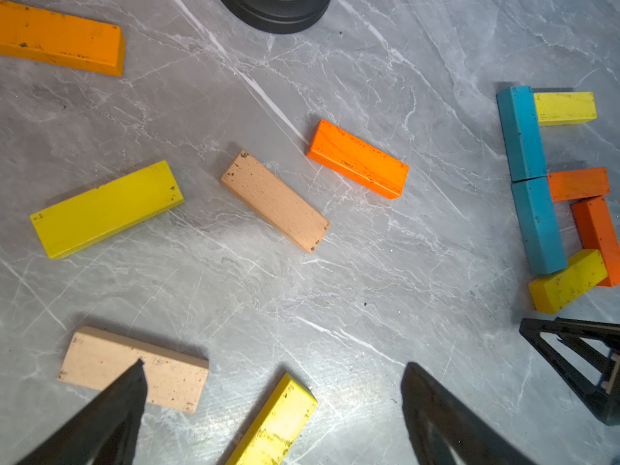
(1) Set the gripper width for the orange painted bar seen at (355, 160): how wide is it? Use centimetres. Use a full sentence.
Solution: To grasp the orange painted bar seen at (355, 160), the gripper must open about 3.2 centimetres.
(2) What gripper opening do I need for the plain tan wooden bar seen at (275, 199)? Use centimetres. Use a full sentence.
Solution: In reality, the plain tan wooden bar seen at (275, 199) is 3.0 centimetres wide.
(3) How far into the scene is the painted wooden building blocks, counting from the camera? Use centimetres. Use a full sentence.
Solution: The distance between the camera and the painted wooden building blocks comes out to 26.1 centimetres.
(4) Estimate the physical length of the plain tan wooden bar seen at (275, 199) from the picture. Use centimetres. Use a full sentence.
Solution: The actual length of the plain tan wooden bar seen at (275, 199) is close to 8.8 centimetres.
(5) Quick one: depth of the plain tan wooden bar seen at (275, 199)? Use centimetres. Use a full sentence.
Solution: The distance from the camera to the plain tan wooden bar seen at (275, 199) is 20.2 centimetres.
